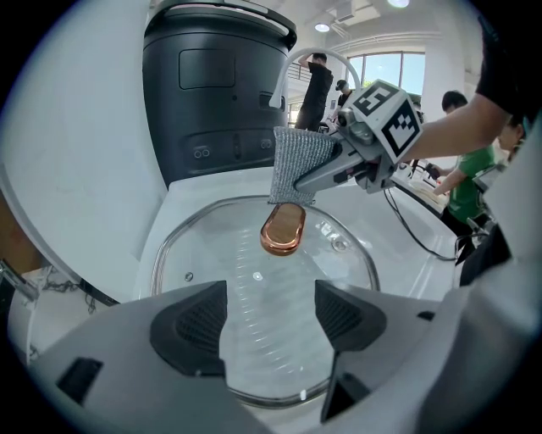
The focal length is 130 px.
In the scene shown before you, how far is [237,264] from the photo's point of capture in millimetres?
188

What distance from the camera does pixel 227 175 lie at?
0.314 metres

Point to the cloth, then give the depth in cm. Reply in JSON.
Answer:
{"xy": [297, 165], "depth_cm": 17.7}

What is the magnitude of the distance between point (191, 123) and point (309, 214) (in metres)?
0.413

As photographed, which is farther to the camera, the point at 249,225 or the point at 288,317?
the point at 249,225

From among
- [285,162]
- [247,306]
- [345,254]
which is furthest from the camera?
[345,254]

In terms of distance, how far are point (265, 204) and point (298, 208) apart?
0.138 metres

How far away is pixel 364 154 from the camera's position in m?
0.129

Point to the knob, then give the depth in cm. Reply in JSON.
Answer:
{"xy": [282, 229], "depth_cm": 11.8}

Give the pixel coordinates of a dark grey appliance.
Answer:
[211,85]

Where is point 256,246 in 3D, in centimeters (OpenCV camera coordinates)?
(-3.0, 5.3, 21.8)

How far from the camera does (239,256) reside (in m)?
0.199

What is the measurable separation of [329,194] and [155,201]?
1.525 feet

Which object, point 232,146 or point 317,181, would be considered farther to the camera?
point 232,146

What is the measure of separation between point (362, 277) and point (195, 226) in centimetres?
29.6

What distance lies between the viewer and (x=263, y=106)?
0.363m

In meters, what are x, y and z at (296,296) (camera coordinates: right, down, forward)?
(0.033, 0.113, 0.160)

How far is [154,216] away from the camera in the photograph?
0.728ft

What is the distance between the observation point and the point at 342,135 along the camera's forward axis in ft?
0.523

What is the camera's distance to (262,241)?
11.2 centimetres
